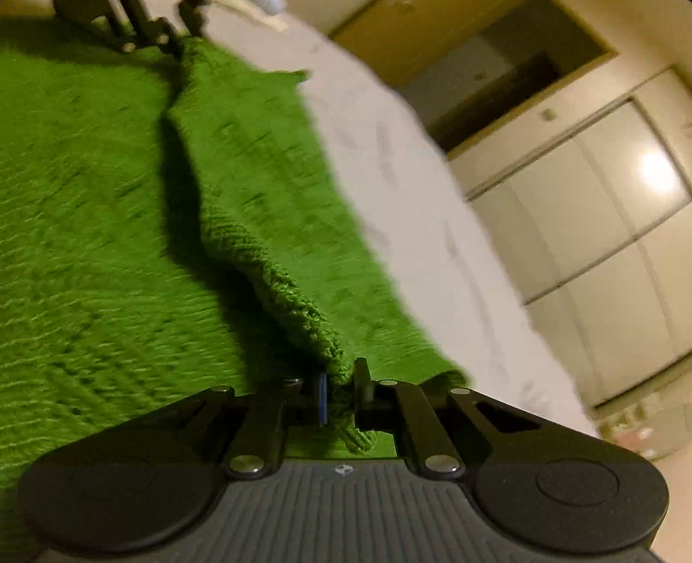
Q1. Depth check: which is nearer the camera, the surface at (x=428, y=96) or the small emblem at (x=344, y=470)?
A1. The small emblem at (x=344, y=470)

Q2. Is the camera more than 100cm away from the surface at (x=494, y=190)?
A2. Yes

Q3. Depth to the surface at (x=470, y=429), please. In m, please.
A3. 0.069m

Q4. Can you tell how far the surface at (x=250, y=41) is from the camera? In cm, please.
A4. 32.7cm

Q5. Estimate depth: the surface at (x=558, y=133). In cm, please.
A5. 157.7cm

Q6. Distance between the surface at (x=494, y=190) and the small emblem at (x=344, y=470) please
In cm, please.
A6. 213.0cm

